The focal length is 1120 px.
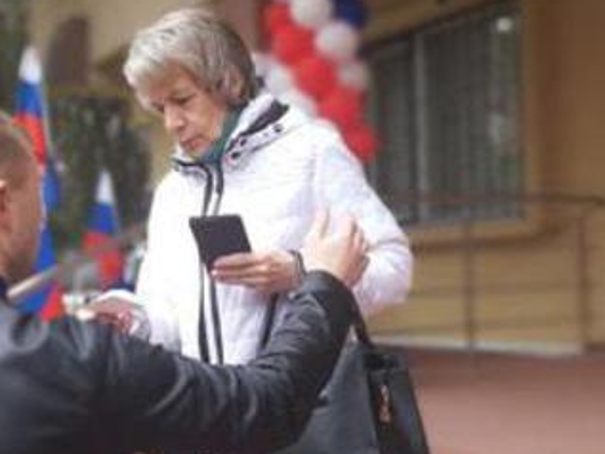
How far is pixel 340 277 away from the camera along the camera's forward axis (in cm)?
146

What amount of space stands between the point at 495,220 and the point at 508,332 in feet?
2.37

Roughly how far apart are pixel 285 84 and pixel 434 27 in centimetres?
261

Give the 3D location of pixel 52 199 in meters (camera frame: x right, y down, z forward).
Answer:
(-1.32, -0.15, 5.86)

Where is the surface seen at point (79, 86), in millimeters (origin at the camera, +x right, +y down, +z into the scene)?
(-1939, -1218, 9620)

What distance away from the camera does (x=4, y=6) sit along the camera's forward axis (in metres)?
10.5

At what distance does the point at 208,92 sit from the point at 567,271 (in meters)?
4.99

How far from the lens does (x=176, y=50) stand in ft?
5.60

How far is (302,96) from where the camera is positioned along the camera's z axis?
4949 millimetres

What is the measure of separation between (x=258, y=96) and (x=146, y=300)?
383 mm

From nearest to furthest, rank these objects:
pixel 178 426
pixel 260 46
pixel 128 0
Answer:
pixel 178 426 → pixel 260 46 → pixel 128 0

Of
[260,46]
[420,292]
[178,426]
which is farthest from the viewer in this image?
[420,292]

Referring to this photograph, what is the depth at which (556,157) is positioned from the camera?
6.45 m

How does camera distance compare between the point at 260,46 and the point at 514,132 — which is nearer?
the point at 260,46

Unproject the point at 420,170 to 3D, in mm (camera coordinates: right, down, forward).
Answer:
(794, -379, 7553)

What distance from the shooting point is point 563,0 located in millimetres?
6385

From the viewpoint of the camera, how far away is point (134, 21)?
9744 millimetres

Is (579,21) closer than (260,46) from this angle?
No

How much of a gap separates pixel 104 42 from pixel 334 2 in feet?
19.1

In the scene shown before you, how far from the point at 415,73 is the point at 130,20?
3.39m

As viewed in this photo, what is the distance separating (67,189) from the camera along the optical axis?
9.41 m

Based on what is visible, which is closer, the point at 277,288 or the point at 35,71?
the point at 277,288

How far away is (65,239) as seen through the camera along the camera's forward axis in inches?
381
